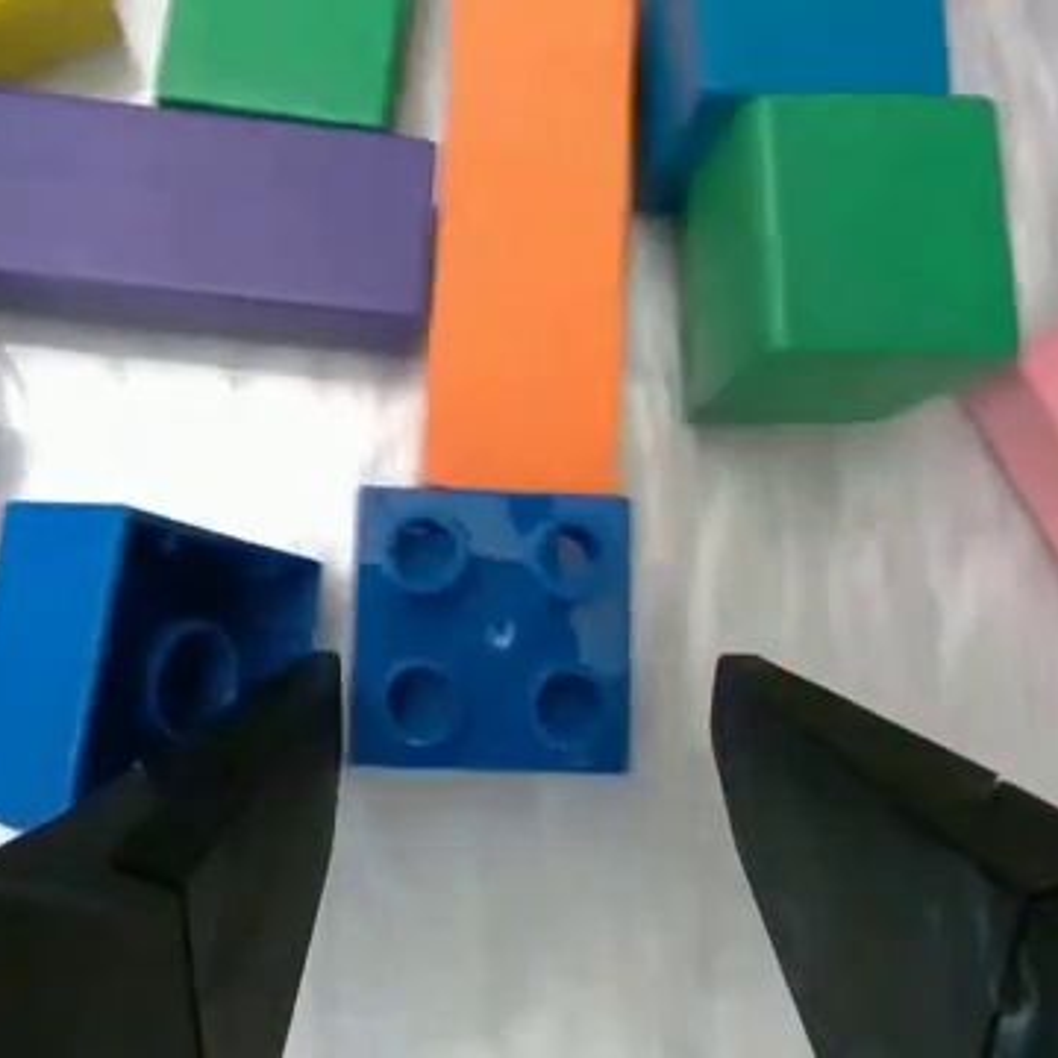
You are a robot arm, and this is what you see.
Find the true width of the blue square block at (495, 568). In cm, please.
Maybe 3.1 cm.

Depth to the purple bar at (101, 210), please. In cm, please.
Maybe 11.8 cm.

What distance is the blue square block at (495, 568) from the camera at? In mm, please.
Looks like 110 mm.

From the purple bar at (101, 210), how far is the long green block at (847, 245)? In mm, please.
It's about 88 mm.

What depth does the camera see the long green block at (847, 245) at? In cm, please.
10.5 cm, roughly.

